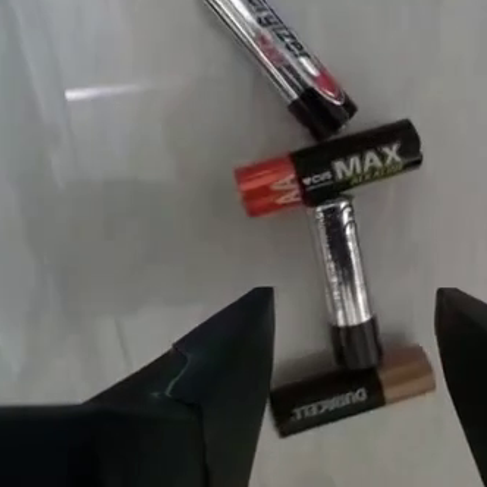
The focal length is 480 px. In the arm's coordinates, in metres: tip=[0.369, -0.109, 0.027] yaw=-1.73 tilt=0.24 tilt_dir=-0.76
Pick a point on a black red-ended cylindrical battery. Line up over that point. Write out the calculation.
Black red-ended cylindrical battery: at (304, 178)
Where the gripper would land: (331, 278)
Gap right in the picture ≈ -0.009 m
Gap up in the picture ≈ 0.028 m
Picture right, in the arm's axes = (cos(yaw), sin(yaw)) = (cos(-1.73), sin(-1.73)) = (-0.159, -0.987)
Picture up, in the arm's axes = (-sin(yaw), cos(yaw)) = (0.987, -0.159)
Move = gap right × picture right + gap up × picture up = -0.009 × (-0.159, -0.987) + 0.028 × (0.987, -0.159) = (0.029, 0.004) m
New position = tip + move = (0.369, -0.109) + (0.029, 0.004) = (0.398, -0.105) m
Length of the move = √(0.029² + 0.004²) = 0.029 m
Lined up before the move (within 0.02 m)? 0.029 ≥ 0.02, so no
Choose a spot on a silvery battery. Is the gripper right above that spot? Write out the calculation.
Silvery battery: at (355, 339)
Where the gripper would land: (331, 278)
Gap right in the picture ≈ 0.007 m
Gap up in the picture ≈ -0.018 m
Picture right, in the arm's axes = (cos(yaw), sin(yaw)) = (cos(-1.73), sin(-1.73)) = (-0.159, -0.987)
Picture up, in the arm's axes = (-sin(yaw), cos(yaw)) = (0.987, -0.159)
Move = gap right × picture right + gap up × picture up = 0.007 × (-0.159, -0.987) + (-0.018) × (0.987, -0.159) = (-0.019, -0.004) m
New position = tip + move = (0.369, -0.109) + (-0.019, -0.004) = (0.350, -0.113) m
Length of the move = √((-0.019)² + (-0.004)²) = 0.019 m
Lined up (within 0.02 m)? 0.019 < 0.02, so yes
